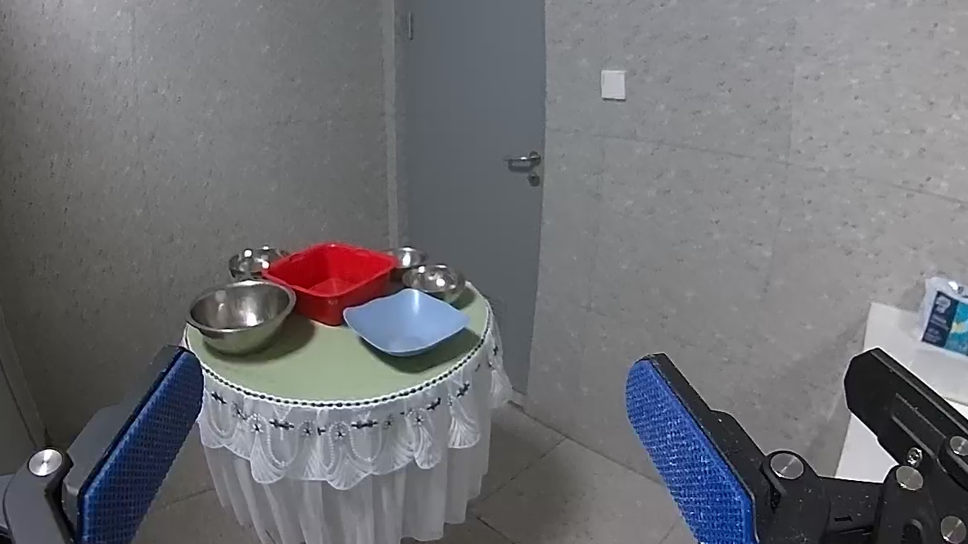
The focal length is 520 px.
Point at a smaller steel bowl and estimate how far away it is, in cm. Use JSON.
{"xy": [435, 280], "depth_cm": 107.4}
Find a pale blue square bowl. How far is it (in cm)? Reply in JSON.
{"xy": [403, 324], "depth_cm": 97.0}
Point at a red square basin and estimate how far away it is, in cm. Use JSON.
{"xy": [330, 277], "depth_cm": 120.7}
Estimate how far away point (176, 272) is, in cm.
199.2
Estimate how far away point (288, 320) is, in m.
1.048
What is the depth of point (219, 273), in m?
2.118
